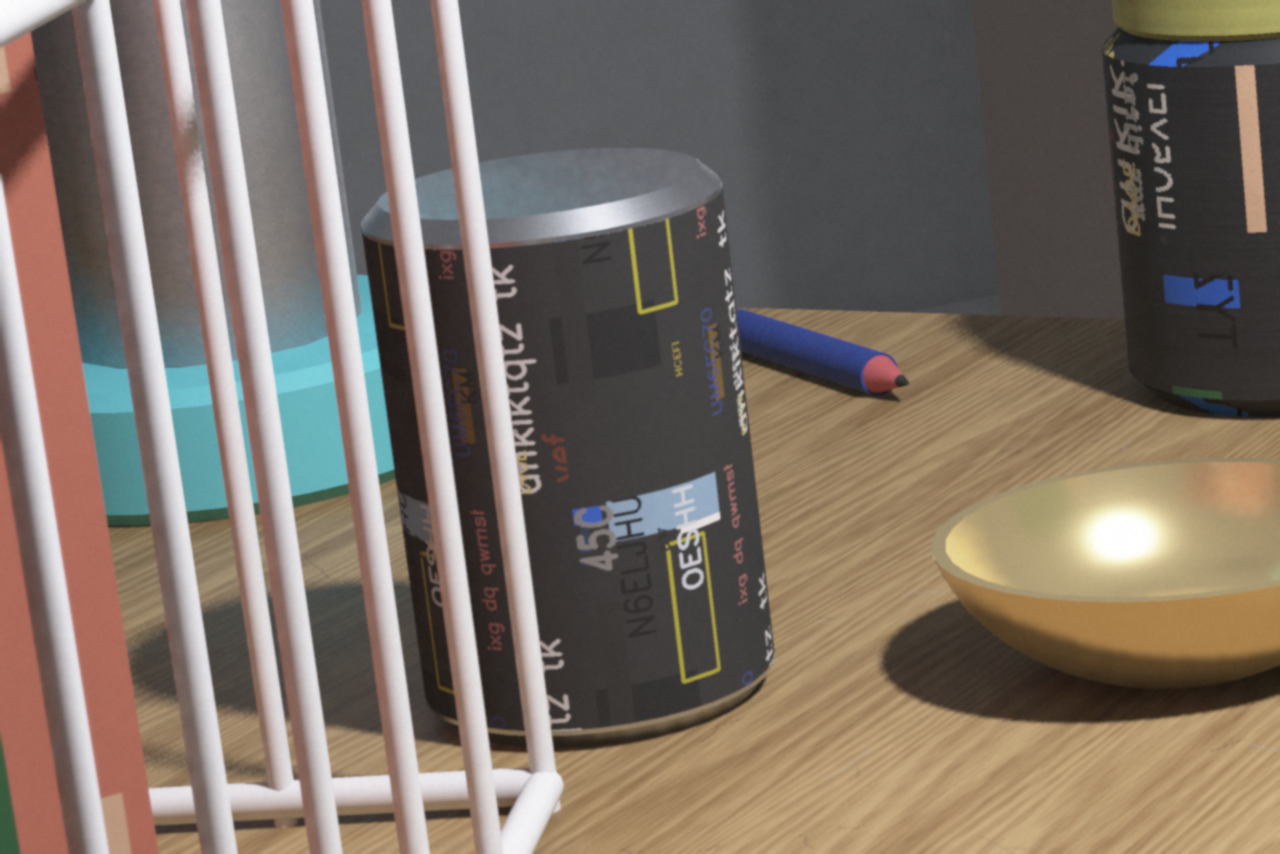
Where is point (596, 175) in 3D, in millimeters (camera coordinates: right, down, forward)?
(-9, -51, 786)

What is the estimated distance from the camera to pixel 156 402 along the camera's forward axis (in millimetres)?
516

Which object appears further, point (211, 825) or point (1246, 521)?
point (1246, 521)

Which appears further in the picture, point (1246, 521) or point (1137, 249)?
point (1137, 249)

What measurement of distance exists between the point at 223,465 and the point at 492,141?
134.20 inches

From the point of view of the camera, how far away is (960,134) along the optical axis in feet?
14.119

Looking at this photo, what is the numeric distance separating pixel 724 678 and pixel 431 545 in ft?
0.215

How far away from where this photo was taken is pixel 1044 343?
1061mm

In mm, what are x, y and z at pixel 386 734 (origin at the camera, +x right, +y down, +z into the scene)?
(-42, 51, 636)

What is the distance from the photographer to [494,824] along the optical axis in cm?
69.4

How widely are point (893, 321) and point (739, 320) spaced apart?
0.050m

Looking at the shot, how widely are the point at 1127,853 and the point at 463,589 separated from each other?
0.420ft

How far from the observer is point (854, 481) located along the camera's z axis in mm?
949

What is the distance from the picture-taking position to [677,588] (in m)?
0.775

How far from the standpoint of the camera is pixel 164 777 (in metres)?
0.794

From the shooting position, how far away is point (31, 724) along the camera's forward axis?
0.551 meters
